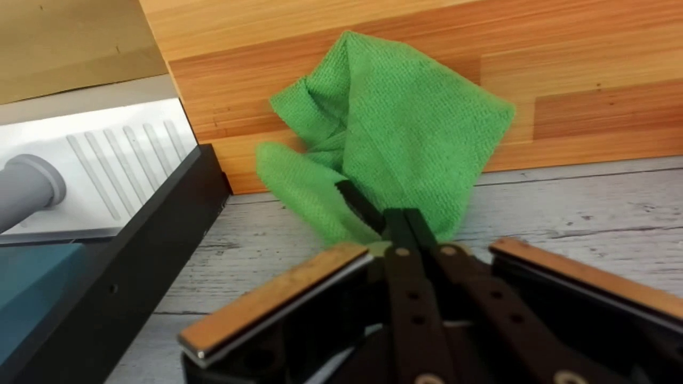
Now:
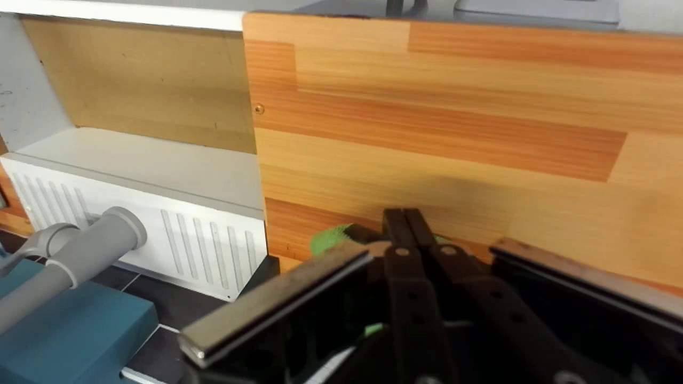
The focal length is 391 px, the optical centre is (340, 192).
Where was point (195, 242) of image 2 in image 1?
[116, 165]
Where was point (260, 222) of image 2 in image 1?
[175, 101]
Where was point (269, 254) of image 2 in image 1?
[199, 142]
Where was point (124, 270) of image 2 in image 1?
[56, 241]
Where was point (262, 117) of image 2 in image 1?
out of view
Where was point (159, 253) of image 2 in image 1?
[84, 199]
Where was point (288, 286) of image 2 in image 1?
on the gripper
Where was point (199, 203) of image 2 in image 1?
[105, 108]
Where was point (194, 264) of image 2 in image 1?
[125, 195]
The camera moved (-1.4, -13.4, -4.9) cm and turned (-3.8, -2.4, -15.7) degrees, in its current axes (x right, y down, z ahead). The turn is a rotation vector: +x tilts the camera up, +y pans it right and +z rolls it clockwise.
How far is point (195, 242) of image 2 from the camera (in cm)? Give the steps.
Same point in image 1: (116, 165)
Lens distortion: small
Without the rotation = (116, 165) rotated by (3.8, 2.4, 15.7) degrees = (153, 83)
Shift in y = 83 − 242 = -159 px
Pixels from centre = 83 − 192 = -109 px
Depth = (focal length × move down − pixels from centre × move ahead) ÷ shift = (391 × (-13.4) − (-109) × (-4.9)) ÷ (-159) = (-5239.4 − 534.1) ÷ (-159) = -5773.5 ÷ (-159) = 36.3 cm
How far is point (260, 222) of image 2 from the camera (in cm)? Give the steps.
Same point in image 1: (175, 101)
Lens distortion: small
Without the rotation = (175, 101) rotated by (3.8, 2.4, 15.7) degrees = (225, 35)
Shift in y = 35 − 222 = -187 px
Pixels from centre = 35 − 192 = -157 px
Depth = (focal length × move down − pixels from centre × move ahead) ÷ shift = (391 × (-13.4) − (-157) × (-4.9)) ÷ (-187) = (-5239.4 − 769.3) ÷ (-187) = -6008.7 ÷ (-187) = 32.1 cm
